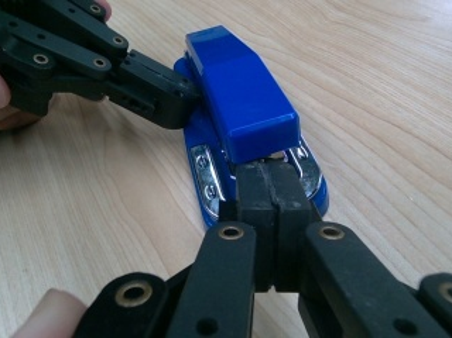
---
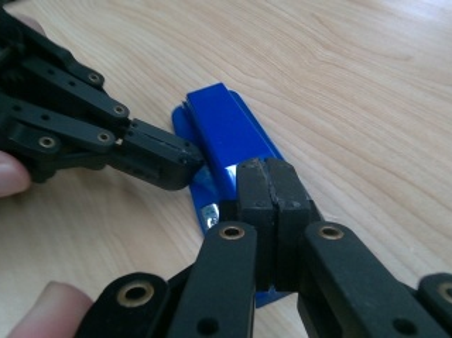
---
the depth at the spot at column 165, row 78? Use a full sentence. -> The range from the camera to the spot at column 165, row 78 is 24.3 cm.
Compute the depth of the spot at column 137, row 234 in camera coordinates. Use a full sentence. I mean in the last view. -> The distance from the camera to the spot at column 137, row 234 comes out to 16.4 cm.
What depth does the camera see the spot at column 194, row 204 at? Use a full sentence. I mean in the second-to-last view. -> Seen from the camera, the spot at column 194, row 204 lies at a depth of 14.9 cm.
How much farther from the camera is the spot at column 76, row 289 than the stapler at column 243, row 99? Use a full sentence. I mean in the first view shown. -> Seen from the camera, the spot at column 76, row 289 lies further off than the stapler at column 243, row 99 by about 3.4 cm.
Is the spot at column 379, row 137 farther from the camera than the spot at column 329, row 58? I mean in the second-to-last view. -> no
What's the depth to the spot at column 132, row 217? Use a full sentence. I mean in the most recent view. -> Along the camera's viewing axis, the spot at column 132, row 217 is 17.1 cm out.
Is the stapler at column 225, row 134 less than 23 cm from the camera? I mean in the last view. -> yes
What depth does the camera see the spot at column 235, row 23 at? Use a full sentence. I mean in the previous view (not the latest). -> The distance between the lens and the spot at column 235, row 23 is 24.1 cm.
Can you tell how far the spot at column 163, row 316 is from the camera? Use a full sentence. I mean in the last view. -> The distance from the camera to the spot at column 163, row 316 comes out to 5.5 cm.
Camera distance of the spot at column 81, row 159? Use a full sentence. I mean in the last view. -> The spot at column 81, row 159 lies at roughly 13.8 cm from the camera.
